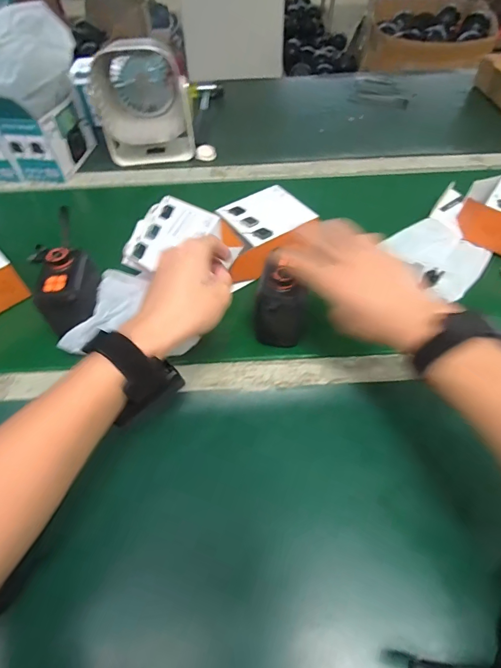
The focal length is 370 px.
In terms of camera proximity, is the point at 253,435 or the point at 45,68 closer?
the point at 253,435

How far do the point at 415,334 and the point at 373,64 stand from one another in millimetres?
2033

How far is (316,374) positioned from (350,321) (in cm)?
12.6

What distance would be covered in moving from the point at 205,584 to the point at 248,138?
0.979m

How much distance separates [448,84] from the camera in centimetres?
103.5

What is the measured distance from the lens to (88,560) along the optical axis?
35.0 cm

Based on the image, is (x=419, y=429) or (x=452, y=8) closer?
(x=419, y=429)

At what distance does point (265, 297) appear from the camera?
41.4 cm

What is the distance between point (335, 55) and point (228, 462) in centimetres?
267.6

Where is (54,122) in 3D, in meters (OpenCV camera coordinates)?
(-0.340, -0.367, 0.644)

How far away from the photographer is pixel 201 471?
40.1cm

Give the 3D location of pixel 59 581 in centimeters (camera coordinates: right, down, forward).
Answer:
(-17.3, 22.4, 33.5)

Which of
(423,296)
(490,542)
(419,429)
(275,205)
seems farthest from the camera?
(275,205)

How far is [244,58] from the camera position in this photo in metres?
2.063

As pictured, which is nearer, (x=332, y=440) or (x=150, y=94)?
(x=332, y=440)

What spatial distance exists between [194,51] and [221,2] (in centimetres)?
26.1

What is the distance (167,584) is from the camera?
373mm

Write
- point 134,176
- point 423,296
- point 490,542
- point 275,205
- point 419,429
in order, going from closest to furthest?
point 423,296 < point 490,542 < point 419,429 < point 275,205 < point 134,176

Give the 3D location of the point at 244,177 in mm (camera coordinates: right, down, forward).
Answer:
(-11, -299, 710)

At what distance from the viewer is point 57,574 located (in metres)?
0.335

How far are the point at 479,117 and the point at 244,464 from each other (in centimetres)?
102.4

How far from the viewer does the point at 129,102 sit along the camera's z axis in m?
0.736

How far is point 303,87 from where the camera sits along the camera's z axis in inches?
36.04
